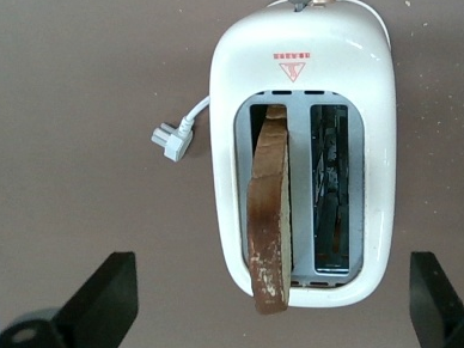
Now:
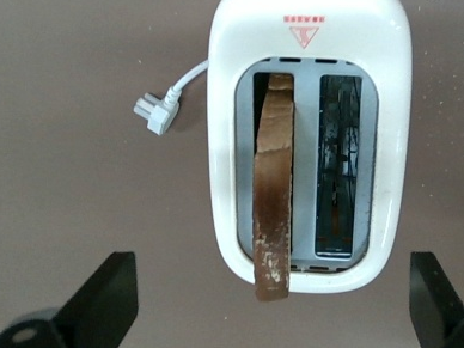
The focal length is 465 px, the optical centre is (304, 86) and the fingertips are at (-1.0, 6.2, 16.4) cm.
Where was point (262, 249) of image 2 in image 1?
[257, 266]
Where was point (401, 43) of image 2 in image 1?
[382, 73]
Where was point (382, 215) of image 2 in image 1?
[373, 233]
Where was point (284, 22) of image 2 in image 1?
[273, 59]
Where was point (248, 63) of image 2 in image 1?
[244, 97]
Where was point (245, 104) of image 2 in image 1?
[244, 133]
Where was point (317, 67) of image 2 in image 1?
[306, 98]
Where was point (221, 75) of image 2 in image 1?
[221, 108]
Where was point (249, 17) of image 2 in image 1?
[242, 56]
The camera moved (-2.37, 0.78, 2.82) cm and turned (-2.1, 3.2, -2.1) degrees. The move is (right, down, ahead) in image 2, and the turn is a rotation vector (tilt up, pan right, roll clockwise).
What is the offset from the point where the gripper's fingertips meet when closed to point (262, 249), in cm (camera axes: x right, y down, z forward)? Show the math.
Same point in image 1: (257, 266)
Lens distortion: small
Corrected for the turn = (257, 266) rotated by (2.1, -3.2, 2.1) degrees = (225, 246)
Parallax in x = 225 - 262 = -37 px
Pixels from centre = 225 - 304 = -79 px
Depth = (focal length * move right - pixels from centre * move ahead) / parallax = (465 * (-2.37) - (-79) * 2.82) / (-37) = (-1102.05 - (-222.78)) / (-37) = -879.27 / (-37) = 23.8 cm
Right of the camera = (x - centre x) * depth / focal length = (262 - 304) * 23.8 / 465 = -2.1 cm
Down from the camera = (y - centre y) * depth / focal length = (249 - 86) * 23.8 / 465 = 8.3 cm
Offset = (right, down, depth) - fingertips = (-2.1, 8.3, 23.8) - (-1.0, 6.2, 16.4) = (-1.1, 2.1, 7.4) cm
Is that point where the fingertips would close? no
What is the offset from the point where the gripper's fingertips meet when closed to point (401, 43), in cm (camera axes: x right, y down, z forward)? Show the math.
Same point in image 1: (382, 73)
Lens distortion: small
Corrected for the turn = (382, 73) rotated by (2.1, -3.2, 2.1) degrees = (356, 58)
Parallax in x = 356 - 401 = -45 px
Pixels from centre = 356 - 304 = 52 px
Depth = (focal length * move right - pixels from centre * move ahead) / parallax = (465 * (-2.37) - 52 * 2.82) / (-45) = (-1102.05 - 146.64) / (-45) = -1248.69 / (-45) = 27.7 cm
Right of the camera = (x - centre x) * depth / focal length = (401 - 304) * 27.7 / 465 = 5.8 cm
Down from the camera = (y - centre y) * depth / focal length = (43 - 86) * 27.7 / 465 = -2.6 cm
Offset = (right, down, depth) - fingertips = (5.8, -2.6, 27.7) - (-1.0, 6.2, 16.4) = (6.8, -8.8, 11.3) cm
Is that point where the fingertips would close? no
